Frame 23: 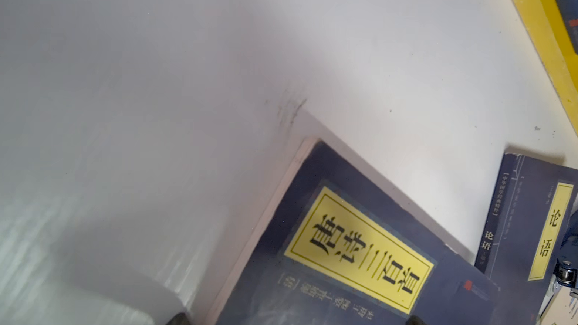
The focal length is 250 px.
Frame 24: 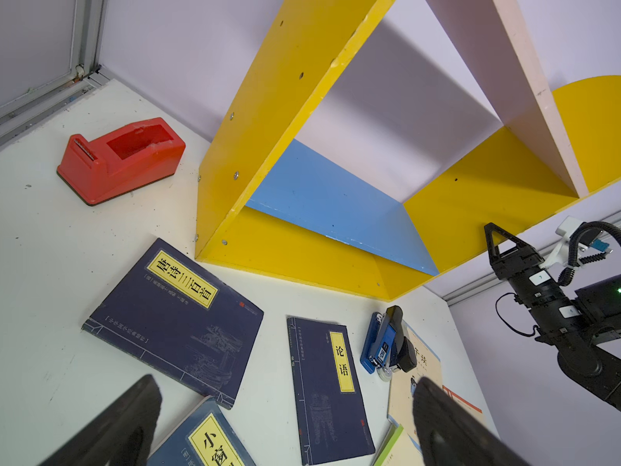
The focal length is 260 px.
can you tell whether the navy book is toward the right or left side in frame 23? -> right
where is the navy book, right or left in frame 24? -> left
